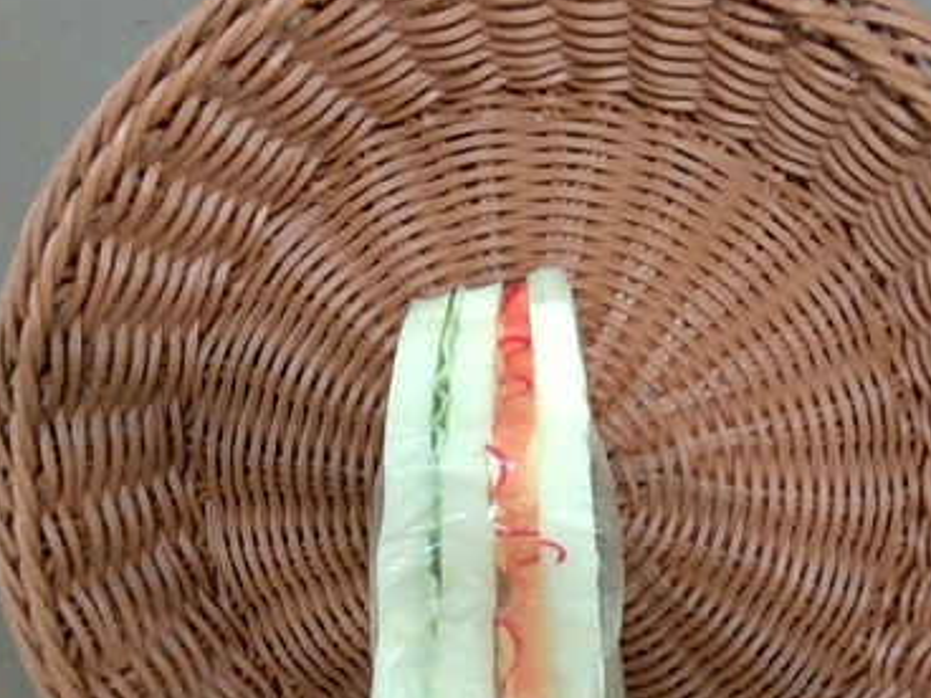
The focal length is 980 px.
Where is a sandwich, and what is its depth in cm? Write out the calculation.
Pixel: (494, 620)
Endpoints: (373, 601), (621, 601)
Size in the image = 621 − 373 = 248 px
True size ≈ 5.3 cm
Distance = focal length × true size / size in the image = 980 × 5.3 / 248 = 20.9 cm
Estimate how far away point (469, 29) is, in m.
0.252
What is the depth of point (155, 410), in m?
0.283
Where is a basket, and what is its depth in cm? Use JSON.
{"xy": [896, 365], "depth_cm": 28.4}
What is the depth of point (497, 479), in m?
0.221
